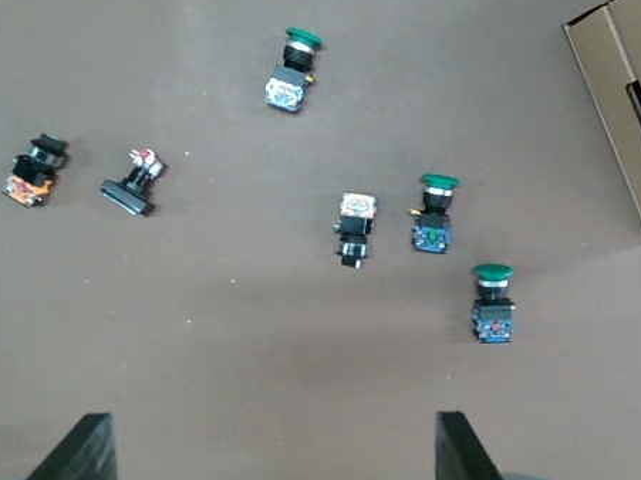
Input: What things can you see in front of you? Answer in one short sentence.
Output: I can see several push button switches, part of a cardboard box, and two dark gripper fingers.
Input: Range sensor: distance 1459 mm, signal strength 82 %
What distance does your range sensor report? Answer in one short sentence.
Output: The range sensor reports 1459 mm.
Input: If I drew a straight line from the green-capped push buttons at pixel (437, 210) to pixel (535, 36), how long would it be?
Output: Roughly 0.200 m.
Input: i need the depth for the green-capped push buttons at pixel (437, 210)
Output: Roughly 0.558 m.
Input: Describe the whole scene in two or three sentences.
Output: Several small switch components lie scattered on a plain greyish-brown surface, some of them with green caps. Part of a cardboard box shows at the upper right. Two dark gripper fingers reach in from the bottom edge.
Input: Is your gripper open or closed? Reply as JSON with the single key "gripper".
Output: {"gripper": "open"}
